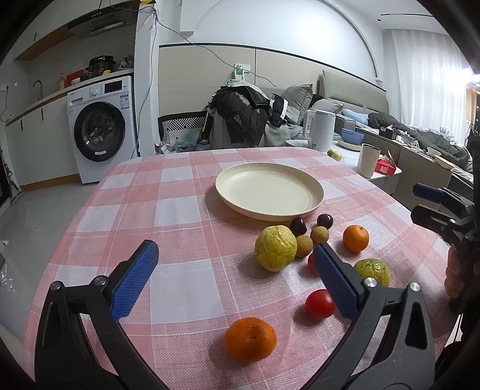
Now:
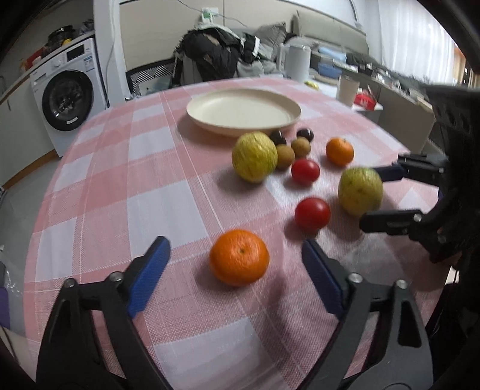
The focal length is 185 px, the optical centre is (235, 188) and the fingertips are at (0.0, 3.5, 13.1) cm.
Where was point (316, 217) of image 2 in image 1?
[323, 308]
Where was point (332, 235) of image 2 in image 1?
[336, 321]
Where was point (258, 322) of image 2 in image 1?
[257, 389]
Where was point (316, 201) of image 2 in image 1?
[326, 294]
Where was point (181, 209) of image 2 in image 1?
[202, 287]
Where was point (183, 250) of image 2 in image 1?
[200, 324]
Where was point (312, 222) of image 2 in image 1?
[320, 312]
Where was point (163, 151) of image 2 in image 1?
[189, 223]
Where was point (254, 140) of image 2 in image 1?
[277, 235]
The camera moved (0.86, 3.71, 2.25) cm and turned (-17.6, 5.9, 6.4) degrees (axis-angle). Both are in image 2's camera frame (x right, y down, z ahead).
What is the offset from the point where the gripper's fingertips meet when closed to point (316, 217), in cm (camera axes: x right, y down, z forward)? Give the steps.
Match in image 1: (323, 308)
Lens distortion: too large to triangulate
Depth by eye ≈ 16.4 cm
Right of the camera ≈ 7.8 cm
Down from the camera ≈ 2.7 cm
From the fingertips = (right, down, depth) - fingertips = (7.8, 2.7, 16.4) - (0.0, 3.5, 13.1) = (7.8, -0.8, 3.3) cm
Between the fingers? no
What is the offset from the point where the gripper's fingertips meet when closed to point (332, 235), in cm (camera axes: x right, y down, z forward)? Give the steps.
Match in image 1: (336, 321)
Lens distortion: too large to triangulate
Depth by eye ≈ 17.6 cm
Right of the camera ≈ 10.5 cm
Down from the camera ≈ 5.1 cm
From the fingertips = (right, down, depth) - fingertips = (10.5, 5.1, 17.6) - (0.0, 3.5, 13.1) = (10.5, 1.6, 4.5) cm
Between the fingers? no
